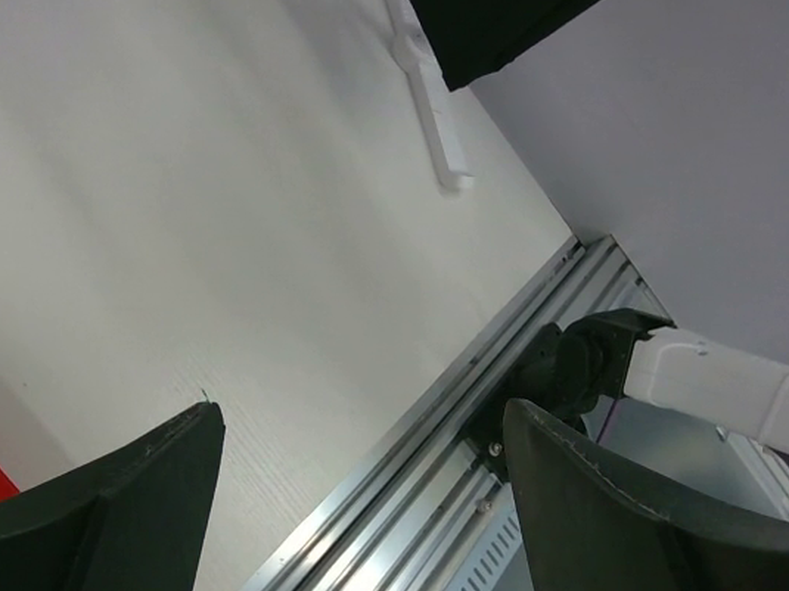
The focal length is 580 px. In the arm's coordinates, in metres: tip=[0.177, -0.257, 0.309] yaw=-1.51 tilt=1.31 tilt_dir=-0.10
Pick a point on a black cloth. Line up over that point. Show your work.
Black cloth: pixel (478, 27)
Going straight down, the gripper lands at: (144, 518)
Gap right in the image: about 0.160 m
Gap up in the image: about 0.350 m
Image right, in the arm's axes = (cos(yaw), sin(yaw)) = (cos(-1.51), sin(-1.51)) = (0.061, -0.998)
Image up, in the arm's axes = (-sin(yaw), cos(yaw)) = (0.998, 0.061)
Move = gap right * image right + gap up * image up = 0.160 * (0.061, -0.998) + 0.350 * (0.998, 0.061) = (0.359, -0.138) m
Target = tip + move = (0.177, -0.257) + (0.359, -0.138) = (0.536, -0.395) m
Length of the move = sqrt(0.359^2 + (-0.138)^2) = 0.385 m
Lined up to begin with (within 0.02 m)? 0.385 >= 0.02, so no
